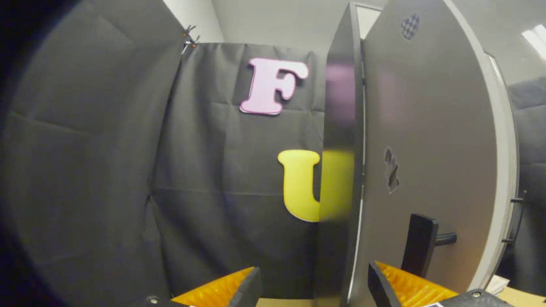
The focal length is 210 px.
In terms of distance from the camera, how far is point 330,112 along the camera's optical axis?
0.573 m

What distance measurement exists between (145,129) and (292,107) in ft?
2.138

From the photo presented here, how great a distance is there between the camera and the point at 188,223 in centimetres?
74.6

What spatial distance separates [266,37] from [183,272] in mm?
2999

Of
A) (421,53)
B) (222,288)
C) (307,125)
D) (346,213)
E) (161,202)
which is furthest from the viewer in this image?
(307,125)

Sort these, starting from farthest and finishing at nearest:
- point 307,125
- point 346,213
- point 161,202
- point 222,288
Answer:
1. point 307,125
2. point 161,202
3. point 346,213
4. point 222,288

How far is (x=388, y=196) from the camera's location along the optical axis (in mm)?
251

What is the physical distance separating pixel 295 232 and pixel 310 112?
1.993 feet

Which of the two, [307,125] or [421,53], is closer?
[421,53]

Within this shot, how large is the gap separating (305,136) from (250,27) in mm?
2358

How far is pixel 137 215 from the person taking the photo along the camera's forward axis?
1.966ft

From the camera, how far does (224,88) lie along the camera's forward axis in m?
0.941

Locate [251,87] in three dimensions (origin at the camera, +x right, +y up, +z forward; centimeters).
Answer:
(-11.1, 35.4, 95.4)

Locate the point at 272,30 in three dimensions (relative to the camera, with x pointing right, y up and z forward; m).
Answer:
(-0.101, 1.861, 2.353)

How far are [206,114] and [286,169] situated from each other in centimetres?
44.9

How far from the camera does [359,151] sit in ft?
1.101

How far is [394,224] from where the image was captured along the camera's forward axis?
22.1cm

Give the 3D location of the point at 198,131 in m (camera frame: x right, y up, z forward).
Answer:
(-0.323, 0.108, 0.861)

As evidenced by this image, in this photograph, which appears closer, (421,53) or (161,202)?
(421,53)

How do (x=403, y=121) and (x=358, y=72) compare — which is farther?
(x=358, y=72)

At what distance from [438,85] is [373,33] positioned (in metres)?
0.256

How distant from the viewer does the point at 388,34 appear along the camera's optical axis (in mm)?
258

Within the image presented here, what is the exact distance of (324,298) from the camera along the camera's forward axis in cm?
43.2
